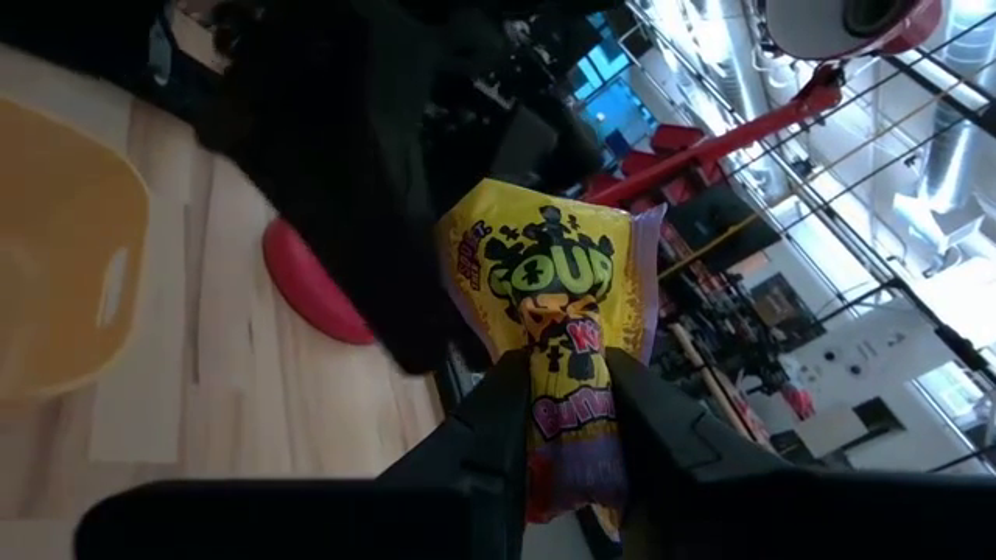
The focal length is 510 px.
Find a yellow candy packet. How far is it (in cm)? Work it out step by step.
Location: (548, 255)
Edge pixels: (535, 522), (551, 197)
Size in the image = √((551 − 535)² + (522 − 197)²) = 325 px
True size ≈ 6.5 cm
Distance = focal length × true size / size in the image = 510 × 6.5 / 325 = 10.2 cm
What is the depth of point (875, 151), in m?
3.790
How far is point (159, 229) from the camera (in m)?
0.353
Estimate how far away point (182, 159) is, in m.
0.412
